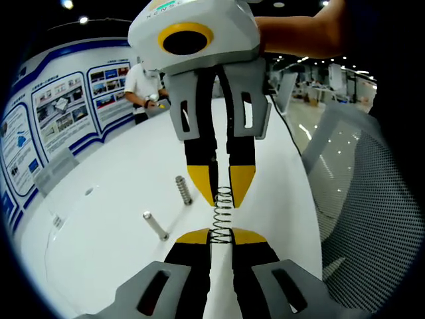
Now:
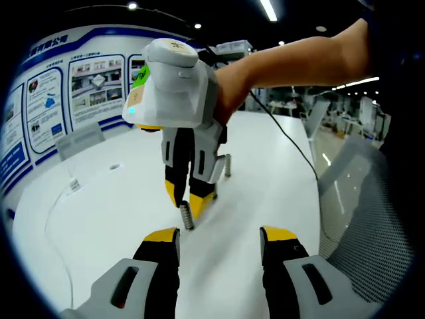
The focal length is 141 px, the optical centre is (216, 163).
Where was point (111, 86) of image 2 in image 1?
[75, 106]
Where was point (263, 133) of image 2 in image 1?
hidden
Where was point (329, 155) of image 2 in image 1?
[305, 125]
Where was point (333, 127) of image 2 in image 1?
[304, 97]
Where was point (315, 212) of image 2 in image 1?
[307, 192]
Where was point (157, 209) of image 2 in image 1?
[134, 228]
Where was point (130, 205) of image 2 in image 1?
[109, 230]
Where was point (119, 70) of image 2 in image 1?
[79, 87]
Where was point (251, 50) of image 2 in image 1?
hidden
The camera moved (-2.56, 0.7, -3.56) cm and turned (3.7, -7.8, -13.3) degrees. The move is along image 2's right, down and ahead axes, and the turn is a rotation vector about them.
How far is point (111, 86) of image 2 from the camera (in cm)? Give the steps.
Same point in image 1: (75, 106)
Lens distortion: too large to triangulate
Estimated depth ≈ 140.5 cm
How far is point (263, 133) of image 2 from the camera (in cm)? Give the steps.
Same point in image 1: hidden, so can't triangulate
Estimated depth ≈ 72.2 cm
